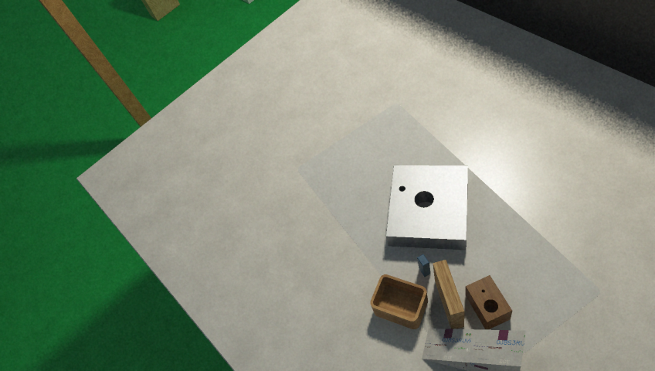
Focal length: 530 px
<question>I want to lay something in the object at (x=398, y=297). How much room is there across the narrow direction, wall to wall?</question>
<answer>approximately 6 cm</answer>
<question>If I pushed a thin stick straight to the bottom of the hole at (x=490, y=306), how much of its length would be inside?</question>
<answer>approximately 3 cm</answer>
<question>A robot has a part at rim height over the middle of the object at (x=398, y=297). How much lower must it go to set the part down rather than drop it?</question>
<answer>approximately 4 cm</answer>
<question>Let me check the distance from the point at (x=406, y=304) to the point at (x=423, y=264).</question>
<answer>approximately 8 cm</answer>
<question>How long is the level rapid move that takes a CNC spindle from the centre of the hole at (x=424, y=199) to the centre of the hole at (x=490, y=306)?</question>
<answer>approximately 24 cm</answer>
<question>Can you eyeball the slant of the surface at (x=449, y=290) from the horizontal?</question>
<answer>approximately 0°</answer>
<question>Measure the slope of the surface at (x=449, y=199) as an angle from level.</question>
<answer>approximately 0°</answer>
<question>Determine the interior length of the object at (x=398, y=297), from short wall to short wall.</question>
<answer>approximately 8 cm</answer>
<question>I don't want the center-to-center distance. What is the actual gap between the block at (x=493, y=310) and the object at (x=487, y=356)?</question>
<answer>approximately 2 cm</answer>
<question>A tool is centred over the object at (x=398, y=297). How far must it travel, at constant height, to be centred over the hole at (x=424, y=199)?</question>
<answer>approximately 20 cm</answer>
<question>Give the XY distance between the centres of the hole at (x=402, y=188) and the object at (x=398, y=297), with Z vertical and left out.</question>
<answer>approximately 23 cm</answer>
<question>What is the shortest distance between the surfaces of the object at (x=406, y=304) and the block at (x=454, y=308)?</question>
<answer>approximately 2 cm</answer>
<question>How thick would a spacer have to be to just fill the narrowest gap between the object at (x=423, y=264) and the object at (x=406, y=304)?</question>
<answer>approximately 3 cm</answer>
